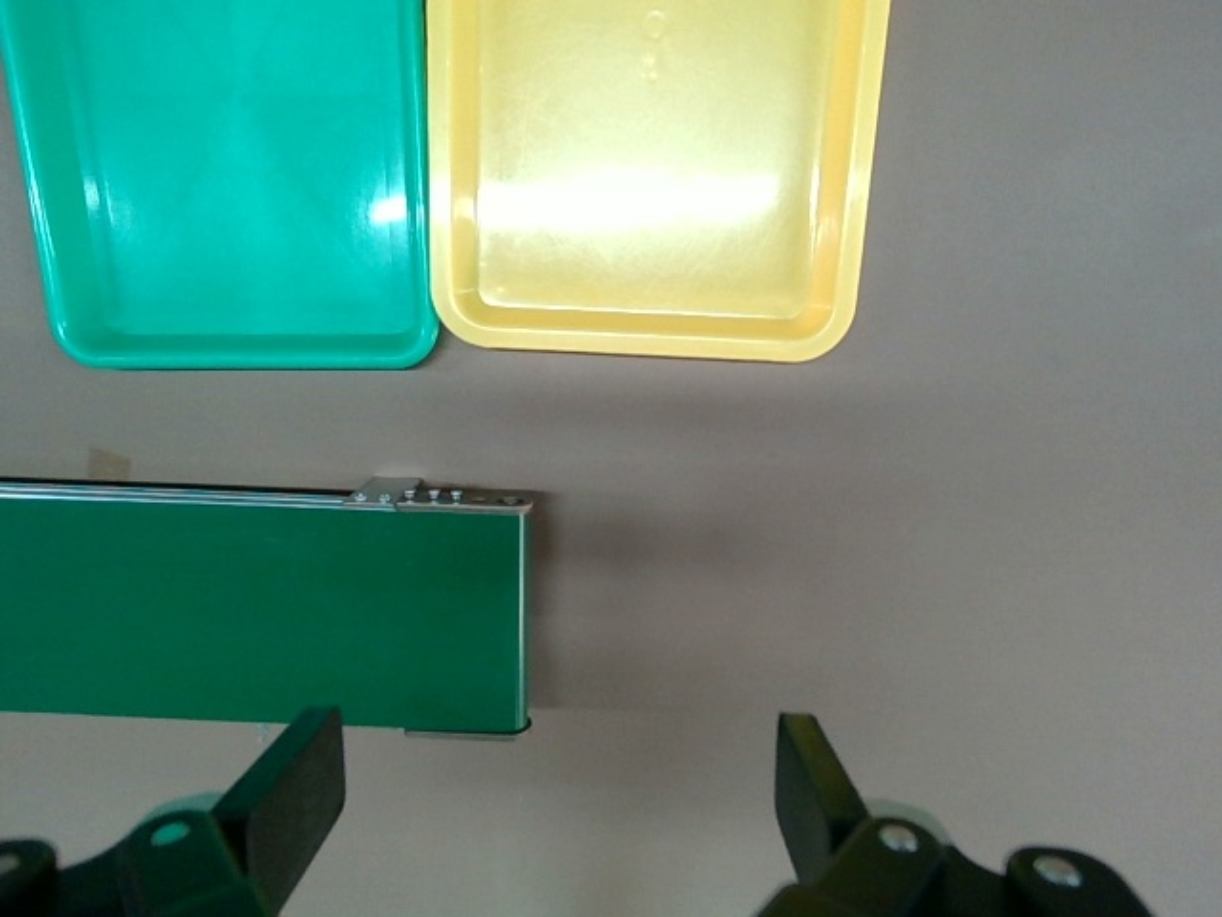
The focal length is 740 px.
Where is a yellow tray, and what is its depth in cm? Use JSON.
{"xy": [652, 170], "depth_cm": 46.6}
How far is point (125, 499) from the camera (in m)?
0.453
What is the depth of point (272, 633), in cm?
47.0
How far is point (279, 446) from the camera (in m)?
0.514
